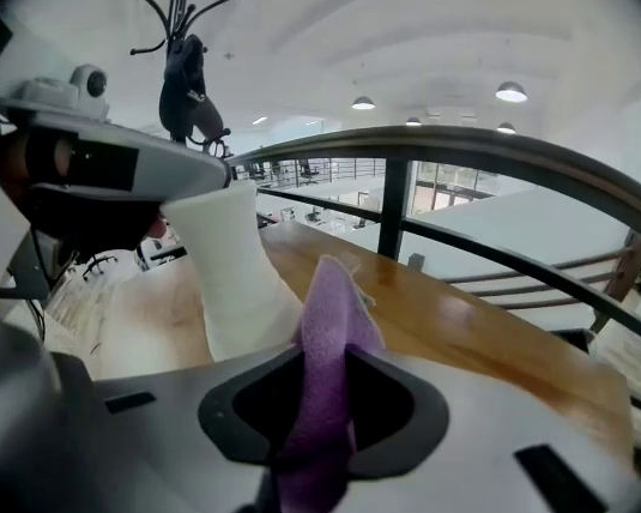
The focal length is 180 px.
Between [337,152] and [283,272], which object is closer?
[283,272]

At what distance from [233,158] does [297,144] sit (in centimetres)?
74.7

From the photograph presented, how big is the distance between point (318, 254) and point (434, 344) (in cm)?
30.9

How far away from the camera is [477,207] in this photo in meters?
1.256

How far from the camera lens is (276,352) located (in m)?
0.089

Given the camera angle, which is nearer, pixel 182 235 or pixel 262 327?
pixel 182 235

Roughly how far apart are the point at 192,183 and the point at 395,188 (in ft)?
1.449

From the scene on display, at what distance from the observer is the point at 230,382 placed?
60 mm

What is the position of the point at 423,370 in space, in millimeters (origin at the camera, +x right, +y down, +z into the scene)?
(46, 51, 66)

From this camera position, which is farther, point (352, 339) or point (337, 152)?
point (337, 152)

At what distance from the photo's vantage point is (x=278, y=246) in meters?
0.490

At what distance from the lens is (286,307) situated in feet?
0.428

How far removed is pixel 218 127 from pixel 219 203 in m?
0.562

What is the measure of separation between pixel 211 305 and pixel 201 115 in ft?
1.773

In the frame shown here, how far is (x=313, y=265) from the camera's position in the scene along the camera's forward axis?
40.1 centimetres

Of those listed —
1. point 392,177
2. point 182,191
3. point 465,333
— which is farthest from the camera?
point 392,177

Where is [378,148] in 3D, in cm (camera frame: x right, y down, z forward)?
(13.8, -26.3, 38.8)

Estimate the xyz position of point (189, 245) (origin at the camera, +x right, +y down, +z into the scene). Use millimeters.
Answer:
(-72, -6, 87)

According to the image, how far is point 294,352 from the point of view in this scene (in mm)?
91

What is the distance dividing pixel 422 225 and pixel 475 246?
0.446ft

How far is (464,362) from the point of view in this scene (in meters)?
0.177

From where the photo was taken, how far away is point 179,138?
34.5cm

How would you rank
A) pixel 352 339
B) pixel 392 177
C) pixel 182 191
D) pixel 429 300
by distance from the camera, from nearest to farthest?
pixel 182 191 → pixel 352 339 → pixel 429 300 → pixel 392 177
